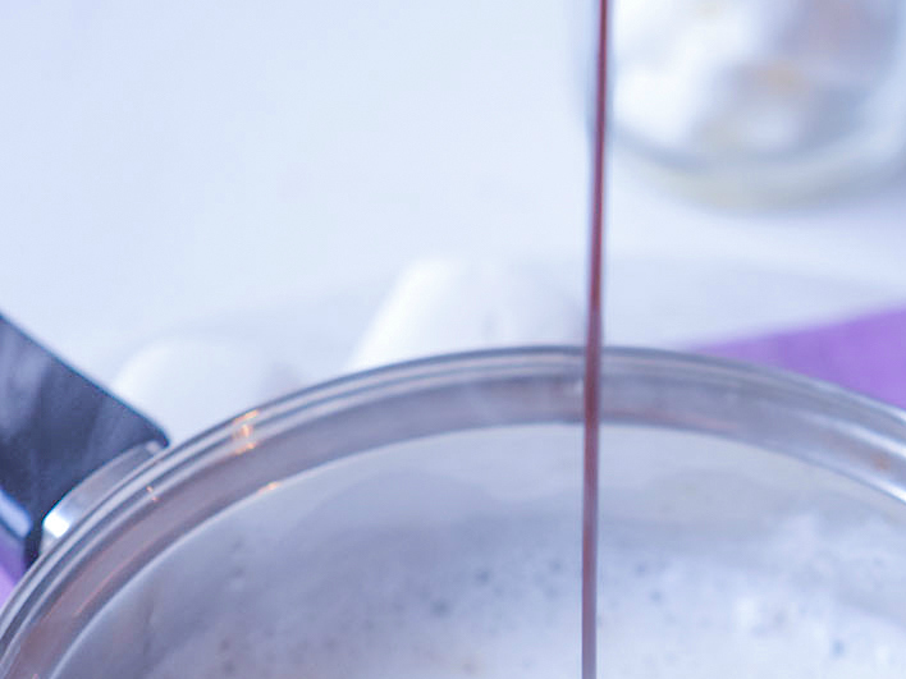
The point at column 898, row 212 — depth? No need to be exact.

67 cm.

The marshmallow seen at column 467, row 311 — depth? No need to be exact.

56 cm.

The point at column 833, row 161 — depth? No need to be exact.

66 cm.

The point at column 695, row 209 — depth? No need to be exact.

67 cm.

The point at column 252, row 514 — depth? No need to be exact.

52 cm.

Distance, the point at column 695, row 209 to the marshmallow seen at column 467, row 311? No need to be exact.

12 cm.

